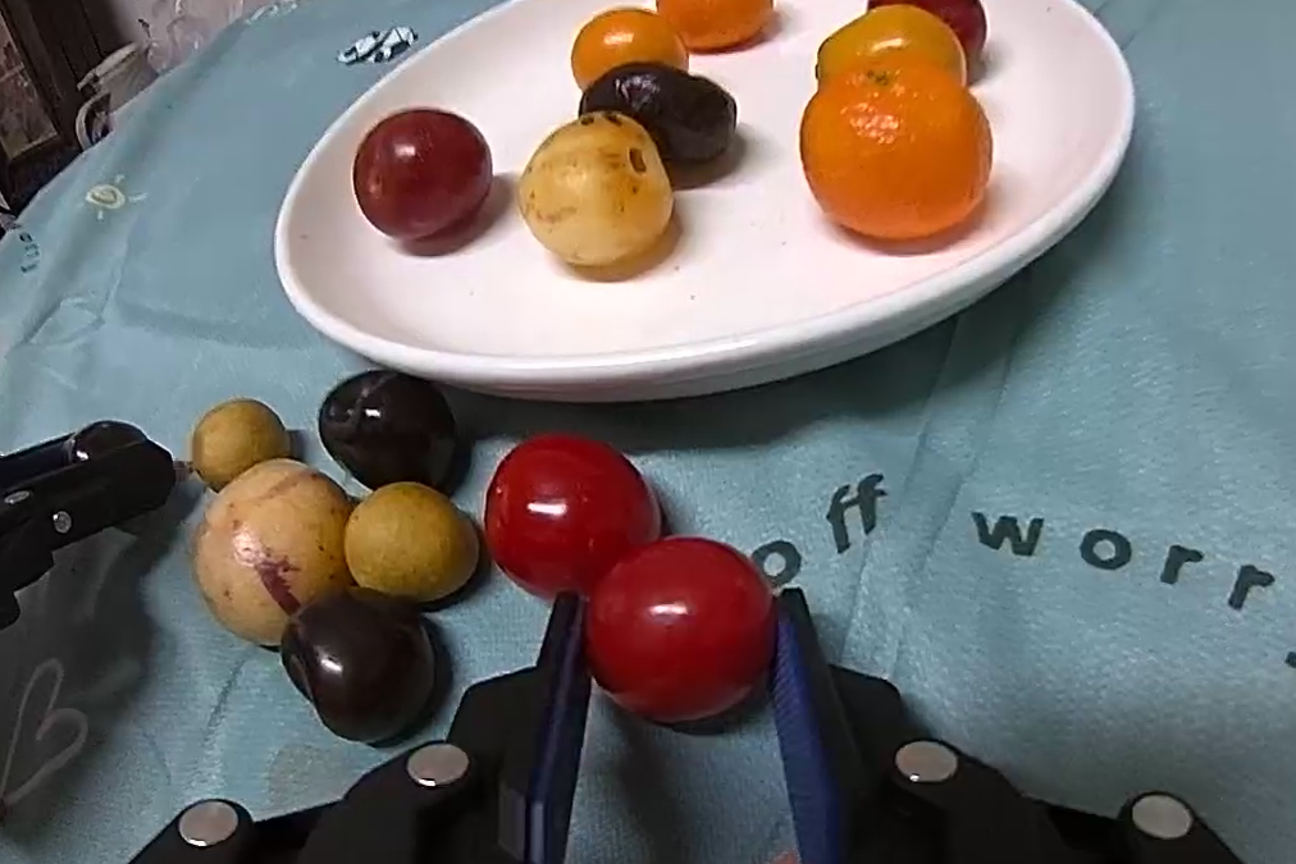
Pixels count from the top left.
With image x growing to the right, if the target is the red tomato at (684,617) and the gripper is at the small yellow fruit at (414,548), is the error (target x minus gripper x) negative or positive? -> Positive.
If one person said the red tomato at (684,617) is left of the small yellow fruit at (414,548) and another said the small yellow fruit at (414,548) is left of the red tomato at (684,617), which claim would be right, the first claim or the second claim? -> The second claim.
